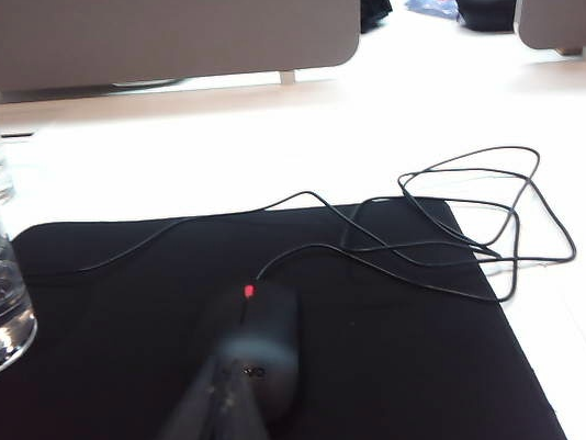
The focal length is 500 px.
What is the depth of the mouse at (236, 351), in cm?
26.2
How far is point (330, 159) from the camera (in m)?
0.502
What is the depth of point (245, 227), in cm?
40.5
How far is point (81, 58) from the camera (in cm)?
71.8
